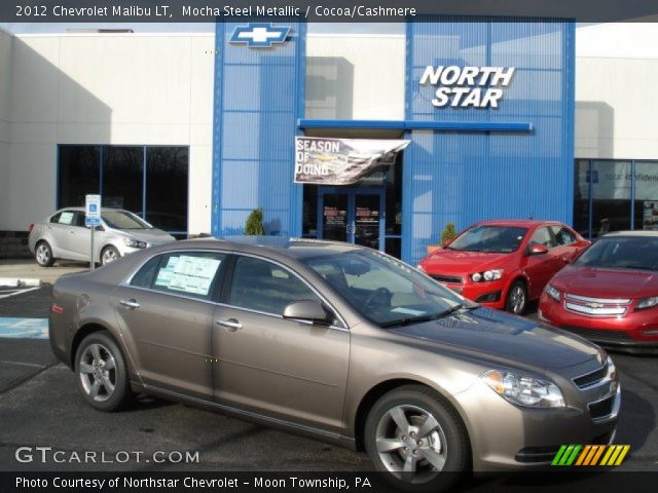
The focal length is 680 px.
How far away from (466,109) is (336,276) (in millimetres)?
13802

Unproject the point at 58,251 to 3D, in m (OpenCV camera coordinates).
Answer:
(-6.67, 0.11, 16.77)

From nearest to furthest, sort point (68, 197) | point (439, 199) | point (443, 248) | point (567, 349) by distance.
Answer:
1. point (567, 349)
2. point (443, 248)
3. point (439, 199)
4. point (68, 197)

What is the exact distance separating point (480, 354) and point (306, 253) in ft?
5.17

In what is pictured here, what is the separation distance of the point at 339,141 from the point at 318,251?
40.5 ft

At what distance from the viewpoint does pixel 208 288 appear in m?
5.08

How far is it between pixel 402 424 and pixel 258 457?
117 cm

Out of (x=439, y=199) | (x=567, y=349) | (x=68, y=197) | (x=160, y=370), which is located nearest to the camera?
(x=567, y=349)

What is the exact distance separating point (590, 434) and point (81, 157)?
19223 millimetres

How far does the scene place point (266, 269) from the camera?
4.91 meters

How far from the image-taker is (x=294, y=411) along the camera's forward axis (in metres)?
4.48

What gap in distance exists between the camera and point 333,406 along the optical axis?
4.30m

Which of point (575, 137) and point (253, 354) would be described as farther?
point (575, 137)

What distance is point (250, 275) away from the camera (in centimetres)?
494

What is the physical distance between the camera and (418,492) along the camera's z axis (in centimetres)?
398

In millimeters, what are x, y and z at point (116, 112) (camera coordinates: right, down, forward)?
(-6313, -3990, 20250)

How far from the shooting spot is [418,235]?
17438mm

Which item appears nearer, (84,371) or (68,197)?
(84,371)

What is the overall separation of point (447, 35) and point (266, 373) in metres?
14.8

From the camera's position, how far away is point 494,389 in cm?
383

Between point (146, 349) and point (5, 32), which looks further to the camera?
point (5, 32)

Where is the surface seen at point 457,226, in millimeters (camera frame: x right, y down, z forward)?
(3269, -512, 17391)

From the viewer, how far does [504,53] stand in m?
17.5
